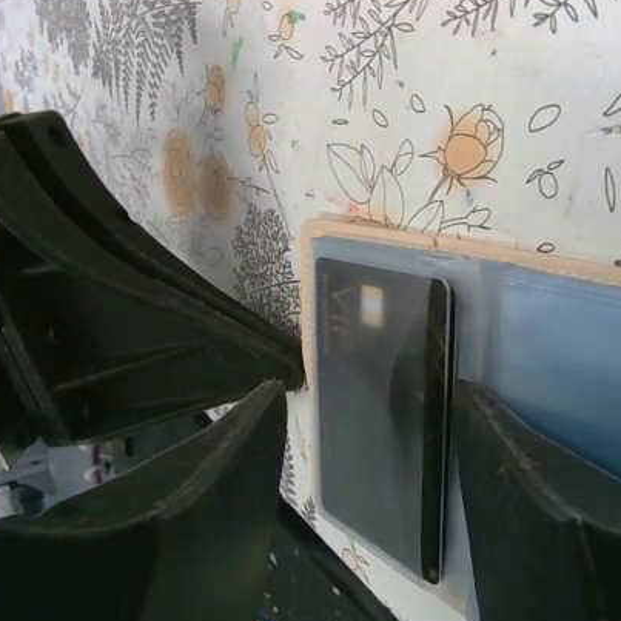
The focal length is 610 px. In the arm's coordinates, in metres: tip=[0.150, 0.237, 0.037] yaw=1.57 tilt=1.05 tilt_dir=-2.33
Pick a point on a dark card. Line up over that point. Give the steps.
Dark card: pixel (382, 404)
Going straight down, the gripper lands at: (416, 385)
Error right in the image ≈ -0.014 m
Error up in the image ≈ -0.010 m
Image right, in the arm's axes = (cos(yaw), sin(yaw)) = (cos(1.57), sin(1.57)) = (0.001, 1.000)
Image up, in the arm's axes = (-sin(yaw), cos(yaw)) = (-1.000, 0.001)
Move = error right × image right + error up × image up = -0.014 × (0.001, 1.000) + (-0.010) × (-1.000, 0.001) = (0.010, -0.014) m
Target = tip + move = (0.150, 0.237) + (0.010, -0.014) = (0.160, 0.223) m
Distance to move = √(0.010² + (-0.014)²) = 0.017 m
Lined up to begin with (within 0.02 m)? 0.017 < 0.02, so yes
